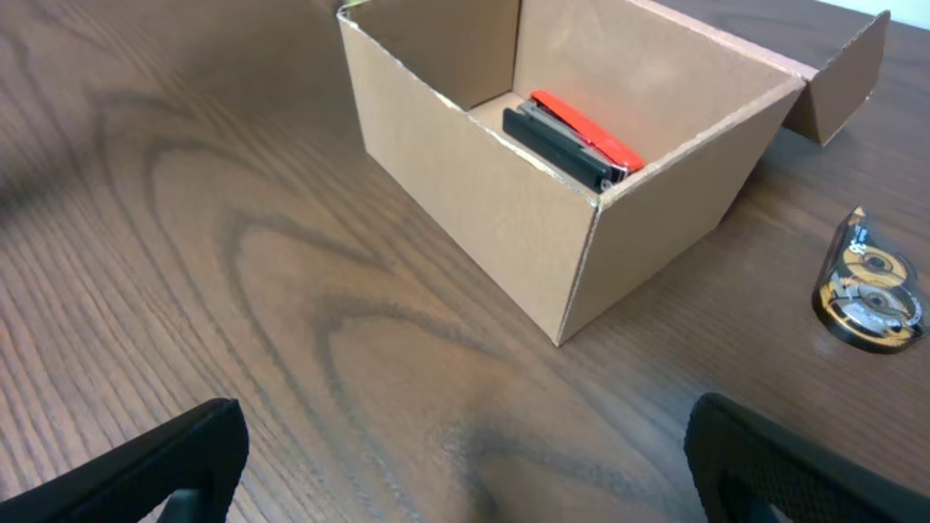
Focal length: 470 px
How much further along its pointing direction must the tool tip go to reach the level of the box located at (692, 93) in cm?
Roughly 19.5 cm ahead of the tips.
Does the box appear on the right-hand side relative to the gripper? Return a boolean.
True
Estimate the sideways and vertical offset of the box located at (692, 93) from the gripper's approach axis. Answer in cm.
Shift 12.3 cm to the right and 4.8 cm up.
